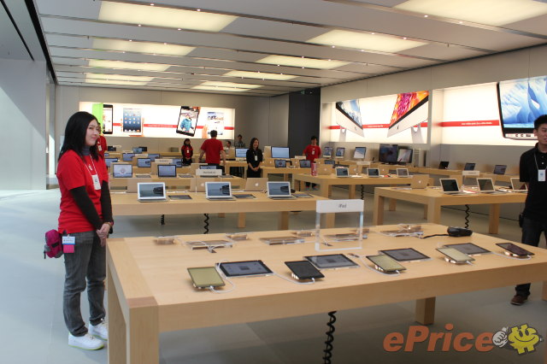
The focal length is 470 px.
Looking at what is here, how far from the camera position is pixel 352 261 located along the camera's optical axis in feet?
7.93

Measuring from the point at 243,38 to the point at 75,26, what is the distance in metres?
2.92

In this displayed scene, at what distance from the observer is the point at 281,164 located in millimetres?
10766

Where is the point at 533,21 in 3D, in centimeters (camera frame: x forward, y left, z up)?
(707, -389, 239)

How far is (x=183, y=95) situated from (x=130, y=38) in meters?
10.1

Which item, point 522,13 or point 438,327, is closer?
point 438,327

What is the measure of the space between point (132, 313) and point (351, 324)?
2203 mm

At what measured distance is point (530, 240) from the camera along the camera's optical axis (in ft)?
12.7

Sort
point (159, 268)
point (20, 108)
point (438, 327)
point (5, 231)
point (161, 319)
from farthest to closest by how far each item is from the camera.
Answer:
point (20, 108), point (5, 231), point (438, 327), point (159, 268), point (161, 319)

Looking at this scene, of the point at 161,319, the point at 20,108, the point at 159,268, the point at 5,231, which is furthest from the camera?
the point at 20,108

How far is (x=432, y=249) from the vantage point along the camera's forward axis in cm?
280

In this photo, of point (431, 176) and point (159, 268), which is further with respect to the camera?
point (431, 176)

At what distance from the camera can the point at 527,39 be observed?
8.27 metres

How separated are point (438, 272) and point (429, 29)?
6.38m

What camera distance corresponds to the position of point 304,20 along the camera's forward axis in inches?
294

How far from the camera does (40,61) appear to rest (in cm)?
1133

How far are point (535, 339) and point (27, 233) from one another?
20.0ft

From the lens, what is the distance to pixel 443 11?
22.0ft

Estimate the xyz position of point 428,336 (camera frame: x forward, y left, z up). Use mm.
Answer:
(3432, -1124, -1118)

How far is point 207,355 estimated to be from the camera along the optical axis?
296 centimetres

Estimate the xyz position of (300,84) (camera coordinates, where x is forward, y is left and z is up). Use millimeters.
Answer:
(15578, -886, 3220)

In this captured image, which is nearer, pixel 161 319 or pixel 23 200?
pixel 161 319

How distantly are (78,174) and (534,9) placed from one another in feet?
21.3
